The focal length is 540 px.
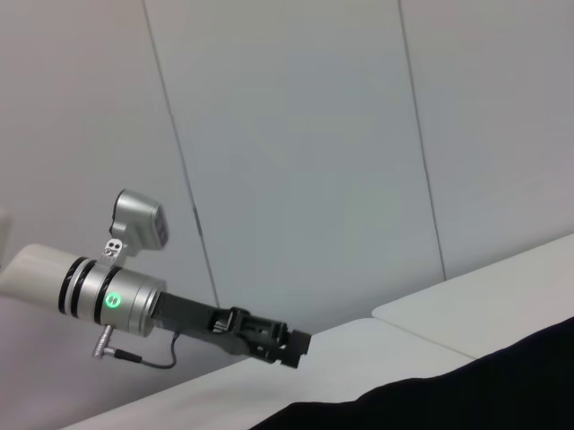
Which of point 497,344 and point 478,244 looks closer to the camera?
point 497,344

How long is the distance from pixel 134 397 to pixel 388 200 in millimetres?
504

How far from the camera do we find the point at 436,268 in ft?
3.180

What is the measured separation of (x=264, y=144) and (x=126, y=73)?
0.221 m

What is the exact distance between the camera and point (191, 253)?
817mm

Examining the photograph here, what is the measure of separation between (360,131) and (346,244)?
188 mm

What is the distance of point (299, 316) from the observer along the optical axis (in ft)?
2.895

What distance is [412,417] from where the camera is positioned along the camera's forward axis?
53.5cm

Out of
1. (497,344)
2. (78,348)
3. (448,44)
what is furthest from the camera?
(448,44)

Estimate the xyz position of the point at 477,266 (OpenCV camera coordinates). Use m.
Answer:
(0.338, 0.090, 0.999)

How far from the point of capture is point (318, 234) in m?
0.884

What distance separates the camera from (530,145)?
101.0 cm

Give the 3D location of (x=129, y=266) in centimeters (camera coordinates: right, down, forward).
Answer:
(-23.5, 7.1, 78.9)

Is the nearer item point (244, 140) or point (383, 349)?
point (383, 349)

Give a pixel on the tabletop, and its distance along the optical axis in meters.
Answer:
(395, 326), 0.782 meters

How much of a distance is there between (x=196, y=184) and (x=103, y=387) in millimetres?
318

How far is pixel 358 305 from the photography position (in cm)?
91.9

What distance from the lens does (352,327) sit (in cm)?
81.7
